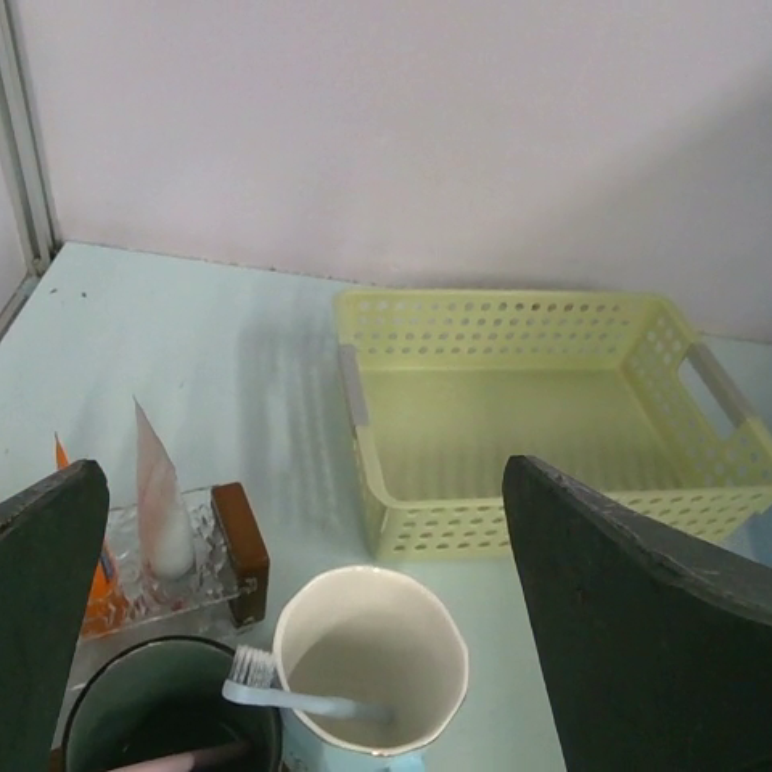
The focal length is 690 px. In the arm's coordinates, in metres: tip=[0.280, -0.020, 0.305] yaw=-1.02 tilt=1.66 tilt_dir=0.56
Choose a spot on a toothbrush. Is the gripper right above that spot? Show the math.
Toothbrush: pixel (246, 690)
Where the gripper would land: (279, 697)
Error right in the picture ≈ -0.011 m
Error up in the picture ≈ -0.005 m
Picture right, in the arm's axes = (cos(yaw), sin(yaw)) = (cos(-1.02), sin(-1.02)) = (0.523, -0.852)
Picture up, in the arm's axes = (-sin(yaw), cos(yaw)) = (0.852, 0.523)
Move = error right × picture right + error up × picture up = -0.011 × (0.523, -0.852) + (-0.005) × (0.852, 0.523) = (-0.010, 0.007) m
Target = tip + move = (0.280, -0.020) + (-0.010, 0.007) = (0.270, -0.013) m
Length of the move = √((-0.010)² + 0.007²) = 0.012 m
Lined up (within 0.02 m)? 0.012 < 0.02, so yes
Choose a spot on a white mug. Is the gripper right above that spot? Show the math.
White mug: pixel (369, 647)
Where the gripper would land: (279, 697)
Error right in the picture ≈ 0.045 m
Error up in the picture ≈ 0.057 m
Picture right, in the arm's axes = (cos(yaw), sin(yaw)) = (cos(-1.02), sin(-1.02)) = (0.523, -0.852)
Picture up, in the arm's axes = (-sin(yaw), cos(yaw)) = (0.852, 0.523)
Move = error right × picture right + error up × picture up = 0.045 × (0.523, -0.852) + 0.057 × (0.852, 0.523) = (0.072, -0.009) m
Target = tip + move = (0.280, -0.020) + (0.072, -0.009) = (0.352, -0.029) m
Length of the move = √(0.072² + (-0.009)²) = 0.073 m
Lined up (within 0.02 m)? 0.073 ≥ 0.02, so no
